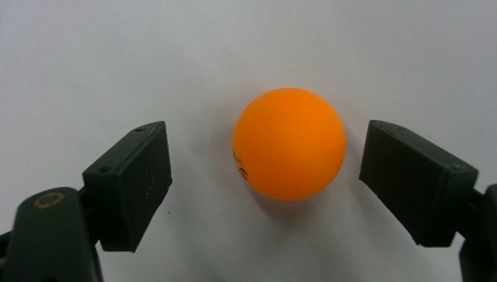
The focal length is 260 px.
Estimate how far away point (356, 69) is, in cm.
11.4
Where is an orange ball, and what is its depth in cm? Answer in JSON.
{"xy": [287, 143], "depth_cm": 7.9}
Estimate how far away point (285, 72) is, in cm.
11.6
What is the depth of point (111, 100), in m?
0.119
